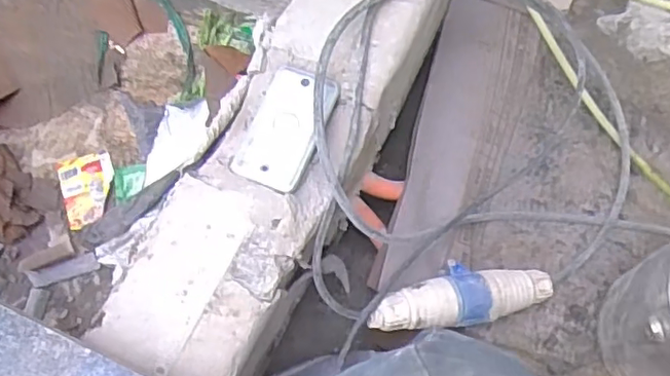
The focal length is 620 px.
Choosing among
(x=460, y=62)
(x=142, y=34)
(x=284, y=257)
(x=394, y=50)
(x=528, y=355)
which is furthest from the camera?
(x=142, y=34)

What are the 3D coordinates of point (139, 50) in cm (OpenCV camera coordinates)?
(-25.4, -17.8, 80.5)

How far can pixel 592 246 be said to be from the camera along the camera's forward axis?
69.8 centimetres

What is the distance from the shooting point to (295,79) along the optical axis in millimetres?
536

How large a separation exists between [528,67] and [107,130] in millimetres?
521

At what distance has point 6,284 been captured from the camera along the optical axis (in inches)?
27.54

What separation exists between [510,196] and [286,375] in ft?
1.04

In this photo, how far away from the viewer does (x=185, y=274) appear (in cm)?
48.2

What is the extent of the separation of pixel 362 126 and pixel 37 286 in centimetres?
42.4

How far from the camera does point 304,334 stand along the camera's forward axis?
26.37 inches

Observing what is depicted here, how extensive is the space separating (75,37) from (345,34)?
433 millimetres

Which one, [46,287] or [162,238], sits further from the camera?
[46,287]

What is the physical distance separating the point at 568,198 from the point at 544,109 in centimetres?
11.6

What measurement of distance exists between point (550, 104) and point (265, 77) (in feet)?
1.28

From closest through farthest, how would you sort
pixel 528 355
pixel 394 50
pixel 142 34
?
pixel 394 50 → pixel 528 355 → pixel 142 34

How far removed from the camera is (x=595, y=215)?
711 millimetres

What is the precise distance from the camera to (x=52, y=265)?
2.257 feet

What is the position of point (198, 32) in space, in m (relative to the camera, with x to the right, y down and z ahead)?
(-0.176, -0.202, 0.804)

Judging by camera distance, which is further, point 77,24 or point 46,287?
point 77,24

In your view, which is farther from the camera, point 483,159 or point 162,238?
point 483,159

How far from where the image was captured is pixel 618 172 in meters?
0.73

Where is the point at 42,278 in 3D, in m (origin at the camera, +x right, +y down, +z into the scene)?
(-0.325, 0.101, 0.690)

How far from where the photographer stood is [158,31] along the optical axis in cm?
81.4
